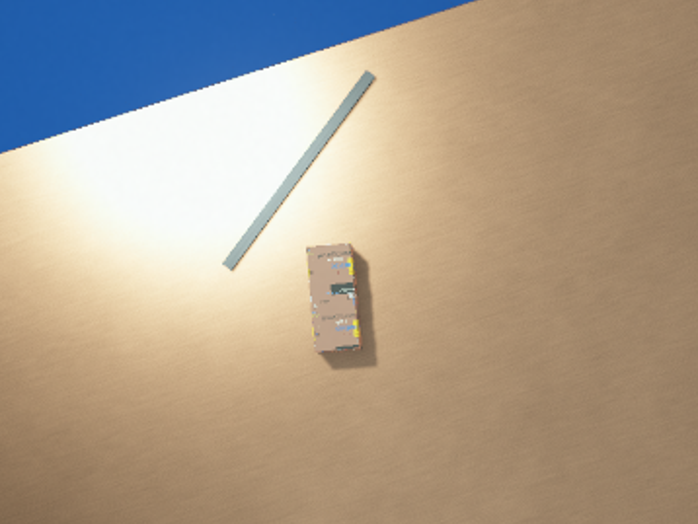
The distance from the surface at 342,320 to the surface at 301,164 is 0.153 m.
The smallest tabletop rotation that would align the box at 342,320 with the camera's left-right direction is 85 degrees.
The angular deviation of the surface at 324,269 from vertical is 90 degrees.
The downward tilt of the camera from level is 81 degrees.
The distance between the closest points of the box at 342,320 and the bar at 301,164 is 0.048 m.
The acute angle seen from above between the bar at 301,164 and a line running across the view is 53 degrees.
